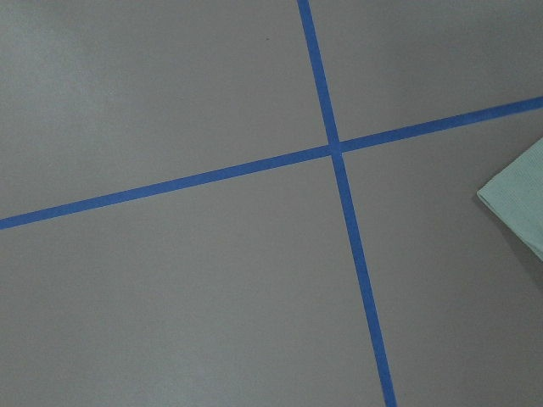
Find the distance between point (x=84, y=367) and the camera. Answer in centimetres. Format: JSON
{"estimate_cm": 38.4}
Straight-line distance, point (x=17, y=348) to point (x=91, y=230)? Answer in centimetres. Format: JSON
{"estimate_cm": 14.3}
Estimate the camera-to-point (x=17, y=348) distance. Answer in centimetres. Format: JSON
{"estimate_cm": 39.1}
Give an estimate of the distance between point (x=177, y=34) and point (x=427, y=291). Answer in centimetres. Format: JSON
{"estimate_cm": 33.1}
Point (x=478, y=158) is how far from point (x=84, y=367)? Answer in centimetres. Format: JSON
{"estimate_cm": 41.8}
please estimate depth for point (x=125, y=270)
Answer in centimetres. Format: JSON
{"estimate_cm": 38.0}
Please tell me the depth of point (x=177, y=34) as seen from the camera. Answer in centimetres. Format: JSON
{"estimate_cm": 37.4}
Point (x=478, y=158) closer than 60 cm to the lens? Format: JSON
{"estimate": true}
